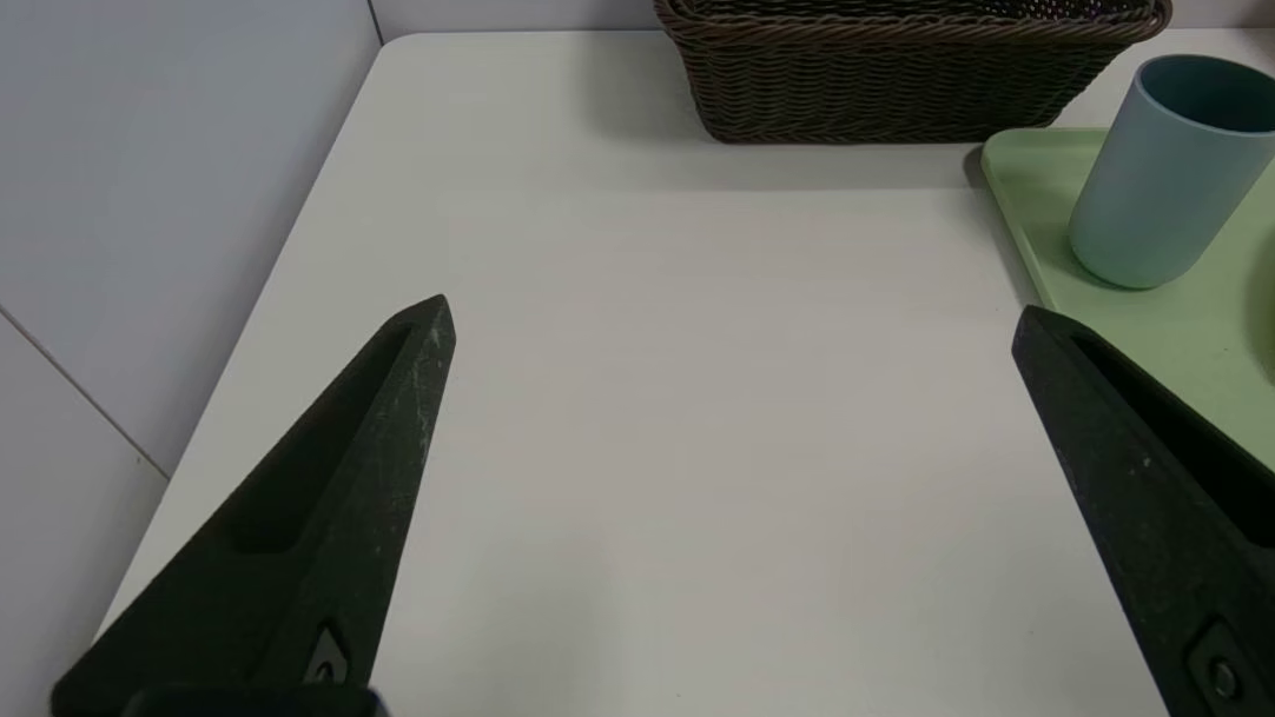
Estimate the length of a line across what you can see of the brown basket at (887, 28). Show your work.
Actual size ≈ 27.5 cm
Opposite edges: (665, 28), (1162, 28)
Size in the image = 1162 - 665 = 497 px
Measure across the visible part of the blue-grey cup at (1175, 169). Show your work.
Actual size ≈ 6.9 cm
Opposite edges: (1111, 126), (1234, 210)
Size in the image = √((1234 - 1111)² + (210 - 126)²) = 149 px
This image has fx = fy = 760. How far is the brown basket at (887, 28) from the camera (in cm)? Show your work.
Distance from the camera = focal length × actual size / size in the image = 760 × 27.5 / 497 = 42.1 cm
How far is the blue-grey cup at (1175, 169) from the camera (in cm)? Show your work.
Distance from the camera = focal length × actual size / size in the image = 760 × 6.9 / 149 = 35.2 cm
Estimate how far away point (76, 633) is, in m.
0.305
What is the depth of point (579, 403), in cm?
37.0
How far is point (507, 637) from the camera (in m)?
0.296
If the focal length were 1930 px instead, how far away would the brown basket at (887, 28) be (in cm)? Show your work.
Distance from the camera = focal length × actual size / size in the image = 1930 × 27.5 / 497 = 106.8 cm
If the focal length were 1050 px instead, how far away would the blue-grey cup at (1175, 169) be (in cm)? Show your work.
Distance from the camera = focal length × actual size / size in the image = 1050 × 6.9 / 149 = 48.6 cm
